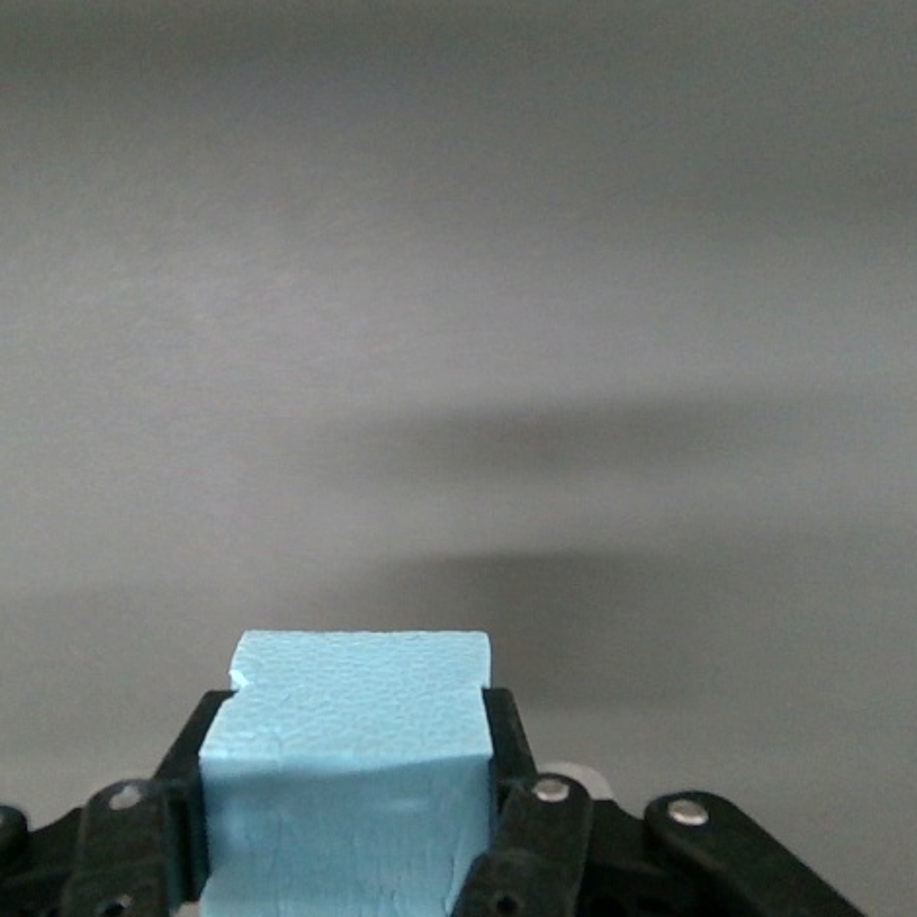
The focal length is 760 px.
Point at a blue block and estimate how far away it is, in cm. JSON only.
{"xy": [343, 779], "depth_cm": 12.6}
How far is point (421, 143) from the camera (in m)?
0.30
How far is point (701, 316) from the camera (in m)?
0.31
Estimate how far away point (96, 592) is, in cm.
32.9
